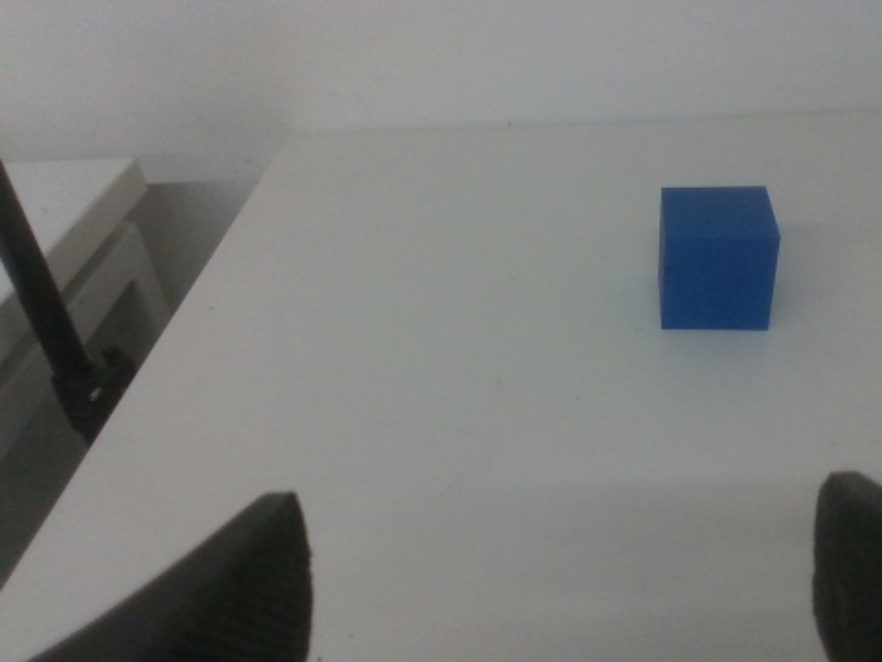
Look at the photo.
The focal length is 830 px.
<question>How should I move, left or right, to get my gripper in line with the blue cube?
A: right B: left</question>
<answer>A</answer>
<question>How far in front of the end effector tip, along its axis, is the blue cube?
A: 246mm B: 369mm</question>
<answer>A</answer>
